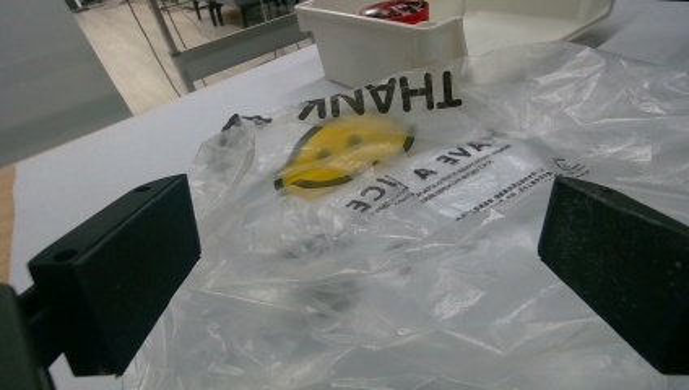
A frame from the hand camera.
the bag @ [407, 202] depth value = 22.6 cm.
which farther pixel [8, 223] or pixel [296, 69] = Pixel [296, 69].
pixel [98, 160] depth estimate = 35.2 cm.
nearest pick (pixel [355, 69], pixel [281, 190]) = Pixel [281, 190].
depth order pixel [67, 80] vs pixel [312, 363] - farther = Pixel [67, 80].
